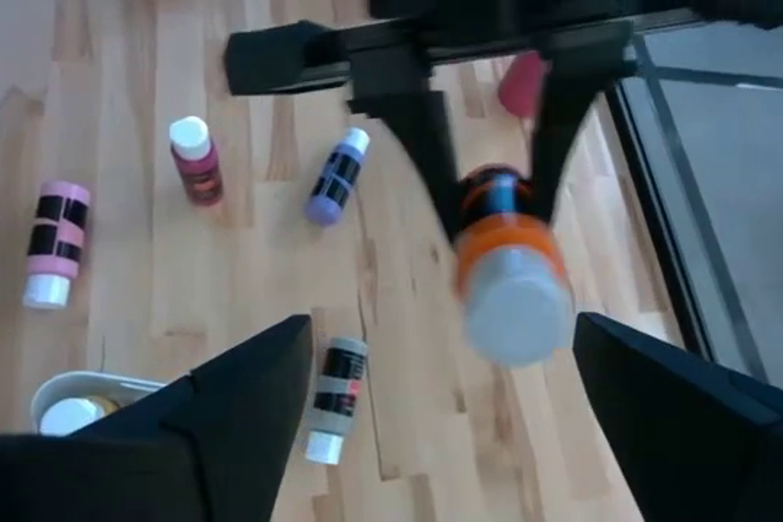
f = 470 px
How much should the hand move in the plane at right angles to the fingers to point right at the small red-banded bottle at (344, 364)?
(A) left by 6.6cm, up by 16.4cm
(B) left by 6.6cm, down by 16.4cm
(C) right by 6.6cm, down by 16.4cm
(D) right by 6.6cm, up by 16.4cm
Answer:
(B) left by 6.6cm, down by 16.4cm
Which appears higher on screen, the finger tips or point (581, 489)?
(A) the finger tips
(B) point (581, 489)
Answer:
(A) the finger tips
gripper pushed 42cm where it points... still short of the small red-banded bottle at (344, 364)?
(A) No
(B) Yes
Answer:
(A) No
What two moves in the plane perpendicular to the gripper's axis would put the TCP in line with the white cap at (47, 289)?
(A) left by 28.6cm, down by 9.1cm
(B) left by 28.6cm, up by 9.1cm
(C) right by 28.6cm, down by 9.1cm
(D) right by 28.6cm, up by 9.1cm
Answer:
(A) left by 28.6cm, down by 9.1cm
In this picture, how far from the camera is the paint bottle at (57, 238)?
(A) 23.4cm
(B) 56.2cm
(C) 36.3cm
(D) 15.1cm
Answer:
(C) 36.3cm
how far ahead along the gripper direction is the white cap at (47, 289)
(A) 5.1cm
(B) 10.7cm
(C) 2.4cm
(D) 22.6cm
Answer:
(D) 22.6cm
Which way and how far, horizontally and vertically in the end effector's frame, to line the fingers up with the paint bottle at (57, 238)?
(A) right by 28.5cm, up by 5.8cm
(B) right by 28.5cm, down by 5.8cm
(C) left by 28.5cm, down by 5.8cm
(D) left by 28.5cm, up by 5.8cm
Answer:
(C) left by 28.5cm, down by 5.8cm
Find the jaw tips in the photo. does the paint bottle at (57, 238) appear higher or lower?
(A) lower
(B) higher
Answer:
(B) higher
